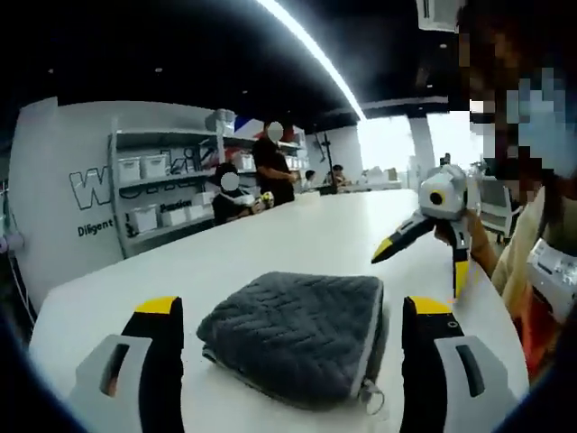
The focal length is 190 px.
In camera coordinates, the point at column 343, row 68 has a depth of 2.66 metres.
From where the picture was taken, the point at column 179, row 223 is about 1.98 metres away.
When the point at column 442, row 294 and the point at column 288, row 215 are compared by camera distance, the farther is the point at column 288, row 215.
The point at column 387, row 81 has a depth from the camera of 3.03 metres.
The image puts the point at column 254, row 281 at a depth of 0.24 metres.
